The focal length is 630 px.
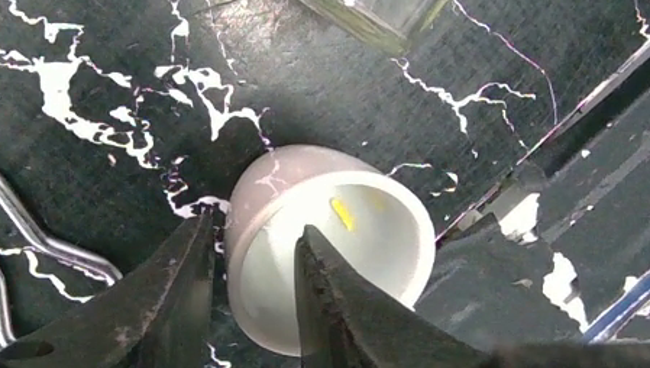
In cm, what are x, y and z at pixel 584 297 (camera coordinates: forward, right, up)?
(22.2, 8.6, -3.8)

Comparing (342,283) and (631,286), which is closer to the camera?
(342,283)

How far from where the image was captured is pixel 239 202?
0.147 meters

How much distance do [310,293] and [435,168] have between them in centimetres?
8.2

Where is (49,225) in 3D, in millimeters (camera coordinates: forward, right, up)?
(148, -68, -10)

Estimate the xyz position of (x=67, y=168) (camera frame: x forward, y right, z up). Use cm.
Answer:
(14.3, -6.1, 0.4)

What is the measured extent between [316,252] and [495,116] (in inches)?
3.19

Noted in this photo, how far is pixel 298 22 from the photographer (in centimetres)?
14.8

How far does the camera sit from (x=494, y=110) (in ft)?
0.578

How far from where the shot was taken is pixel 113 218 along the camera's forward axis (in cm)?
15.2

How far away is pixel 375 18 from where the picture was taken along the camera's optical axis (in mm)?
109

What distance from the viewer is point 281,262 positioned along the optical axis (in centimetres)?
14.3

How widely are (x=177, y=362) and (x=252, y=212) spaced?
4.8 cm

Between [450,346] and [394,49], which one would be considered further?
[394,49]

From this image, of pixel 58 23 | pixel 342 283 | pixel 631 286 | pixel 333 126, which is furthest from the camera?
pixel 631 286

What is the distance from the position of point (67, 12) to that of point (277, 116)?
2.17 inches

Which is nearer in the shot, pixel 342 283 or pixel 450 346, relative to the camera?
pixel 450 346

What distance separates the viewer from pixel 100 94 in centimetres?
13.9

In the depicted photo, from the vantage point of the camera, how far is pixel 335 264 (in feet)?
0.374

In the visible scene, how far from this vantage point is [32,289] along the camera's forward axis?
153 mm

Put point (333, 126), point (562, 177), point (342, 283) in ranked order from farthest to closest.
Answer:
point (562, 177) > point (333, 126) > point (342, 283)

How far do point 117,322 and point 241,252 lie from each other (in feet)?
0.156
